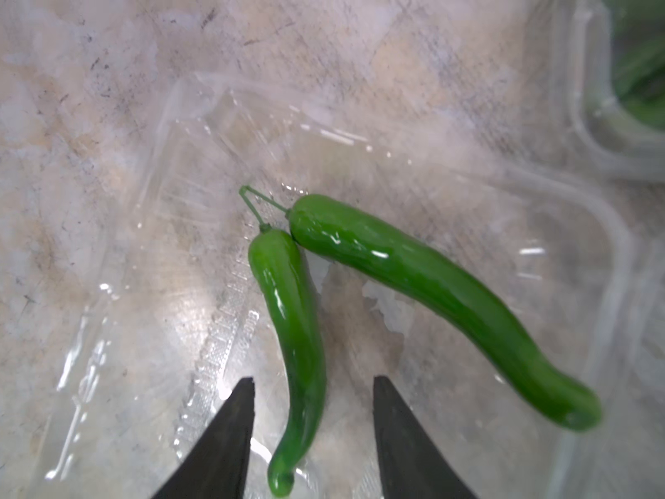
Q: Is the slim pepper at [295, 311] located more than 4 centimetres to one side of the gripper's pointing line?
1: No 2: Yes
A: 1
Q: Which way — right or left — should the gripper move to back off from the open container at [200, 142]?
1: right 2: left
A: 1
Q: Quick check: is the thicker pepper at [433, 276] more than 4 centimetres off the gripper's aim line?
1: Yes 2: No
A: 1
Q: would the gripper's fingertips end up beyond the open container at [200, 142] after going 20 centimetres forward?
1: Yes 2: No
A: 1
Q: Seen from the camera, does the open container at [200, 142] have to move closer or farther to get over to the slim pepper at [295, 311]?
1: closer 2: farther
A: 1
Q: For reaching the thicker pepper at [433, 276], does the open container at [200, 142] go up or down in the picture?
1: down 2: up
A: 1
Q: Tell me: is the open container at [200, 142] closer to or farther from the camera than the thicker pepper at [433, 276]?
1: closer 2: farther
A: 2
